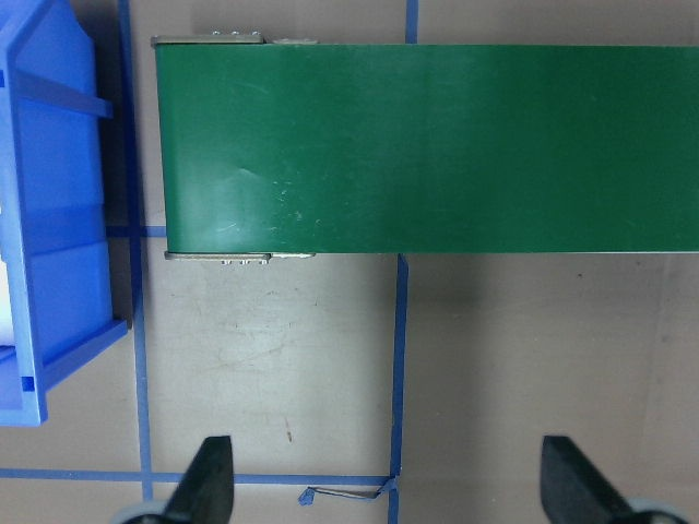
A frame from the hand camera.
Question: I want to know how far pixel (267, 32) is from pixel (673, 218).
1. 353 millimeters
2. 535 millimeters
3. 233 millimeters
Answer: 1. 353 millimeters

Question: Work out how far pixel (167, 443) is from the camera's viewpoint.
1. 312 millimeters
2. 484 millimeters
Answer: 2. 484 millimeters

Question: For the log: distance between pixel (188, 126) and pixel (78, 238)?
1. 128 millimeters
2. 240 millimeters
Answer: 1. 128 millimeters

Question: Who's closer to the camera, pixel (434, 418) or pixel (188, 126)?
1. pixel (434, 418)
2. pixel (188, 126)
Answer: 2. pixel (188, 126)

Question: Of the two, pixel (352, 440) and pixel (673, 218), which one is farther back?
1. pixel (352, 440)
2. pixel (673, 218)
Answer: 1. pixel (352, 440)

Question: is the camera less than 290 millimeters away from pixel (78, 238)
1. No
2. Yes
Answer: 1. No

